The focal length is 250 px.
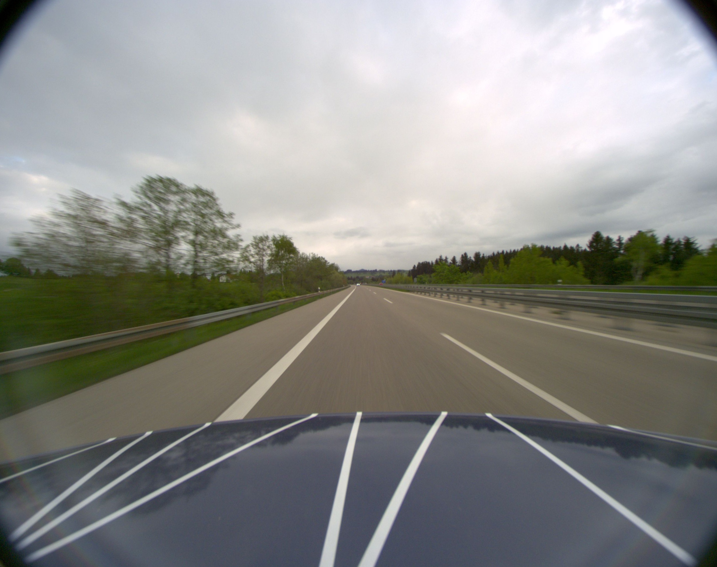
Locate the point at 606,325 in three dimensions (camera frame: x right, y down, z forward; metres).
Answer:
(8.26, 1.32, 8.43)

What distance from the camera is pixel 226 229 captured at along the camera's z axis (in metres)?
20.9

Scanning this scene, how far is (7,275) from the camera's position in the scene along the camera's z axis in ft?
47.3

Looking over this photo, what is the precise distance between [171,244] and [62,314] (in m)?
9.06

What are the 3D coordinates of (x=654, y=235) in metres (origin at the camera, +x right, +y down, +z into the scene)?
(32.94, -5.66, 28.15)

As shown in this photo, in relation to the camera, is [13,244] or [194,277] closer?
[13,244]

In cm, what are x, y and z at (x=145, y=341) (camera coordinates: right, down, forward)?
(-492, 127, 579)

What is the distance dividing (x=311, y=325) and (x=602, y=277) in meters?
102

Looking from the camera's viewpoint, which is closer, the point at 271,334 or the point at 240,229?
the point at 271,334

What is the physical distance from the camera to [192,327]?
7.50 metres

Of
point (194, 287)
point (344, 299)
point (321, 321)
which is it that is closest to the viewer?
point (321, 321)

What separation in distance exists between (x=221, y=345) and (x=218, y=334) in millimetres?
1756

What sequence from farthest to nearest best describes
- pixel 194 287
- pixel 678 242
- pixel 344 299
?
pixel 678 242
pixel 344 299
pixel 194 287

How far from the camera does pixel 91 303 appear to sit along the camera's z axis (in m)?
9.53

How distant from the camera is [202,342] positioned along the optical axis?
7.81 metres

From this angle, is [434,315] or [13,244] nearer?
[434,315]

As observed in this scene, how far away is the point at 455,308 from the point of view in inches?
556

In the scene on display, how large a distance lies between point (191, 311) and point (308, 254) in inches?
2077

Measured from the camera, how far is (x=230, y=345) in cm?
733

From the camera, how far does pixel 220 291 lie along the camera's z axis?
67.9 ft

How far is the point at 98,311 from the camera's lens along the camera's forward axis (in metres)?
9.89

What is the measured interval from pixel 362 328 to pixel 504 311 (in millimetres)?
7677

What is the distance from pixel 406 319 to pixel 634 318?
6.83 metres
